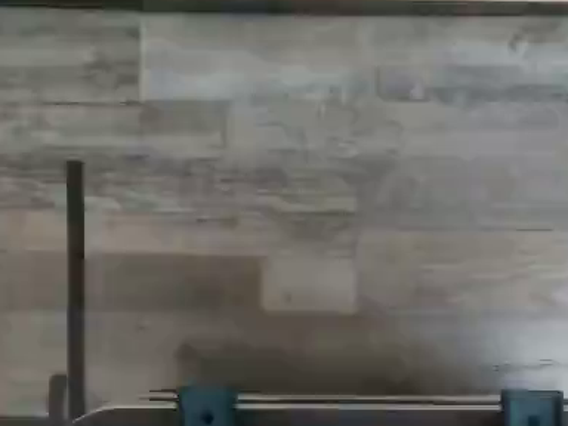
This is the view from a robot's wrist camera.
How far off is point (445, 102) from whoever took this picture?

It's about 0.997 m away.

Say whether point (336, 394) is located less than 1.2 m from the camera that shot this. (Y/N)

Y

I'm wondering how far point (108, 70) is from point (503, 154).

~0.450 m

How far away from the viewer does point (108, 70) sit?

Around 1.019 m.

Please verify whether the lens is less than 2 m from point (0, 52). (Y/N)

Y

